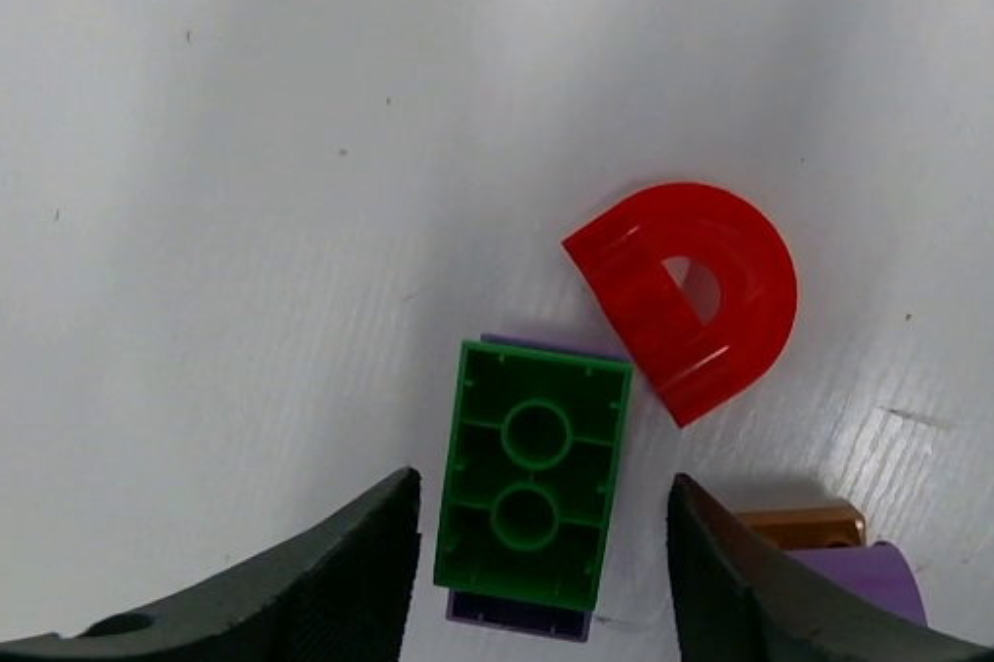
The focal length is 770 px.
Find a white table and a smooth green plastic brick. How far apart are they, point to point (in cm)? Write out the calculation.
White table: at (184, 159), depth ≈ 17.8 cm
Smooth green plastic brick: at (532, 477), depth ≈ 14.5 cm
Offset in the image plane ≈ 11.0 cm
Depth offset = 17.8 - 14.5 = 3.3 cm
Total distance = √(offset in the image plane² + depth offset²) = √(11.0² + 3.3²) = 11.5 cm
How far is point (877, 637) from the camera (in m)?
0.074
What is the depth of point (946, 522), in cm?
17.9
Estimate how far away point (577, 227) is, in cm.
17.5
